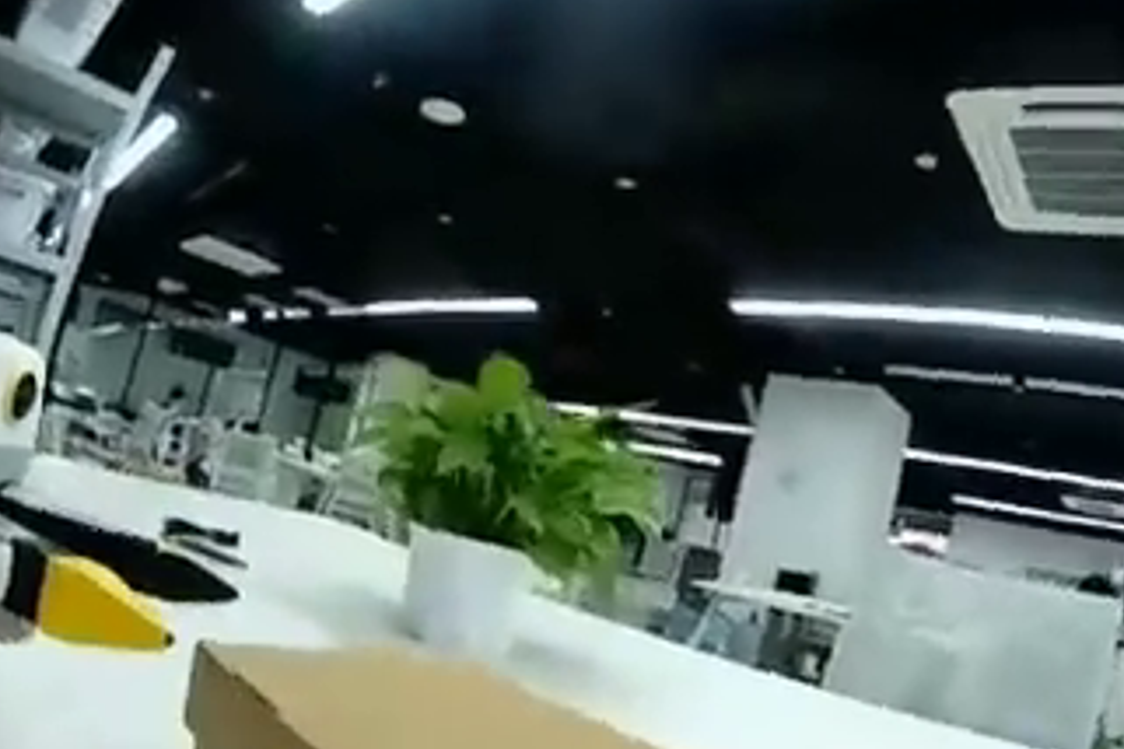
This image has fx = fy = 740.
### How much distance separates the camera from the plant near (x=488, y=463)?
76.3 cm

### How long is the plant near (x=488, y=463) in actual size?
28.7 cm

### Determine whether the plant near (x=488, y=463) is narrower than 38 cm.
yes

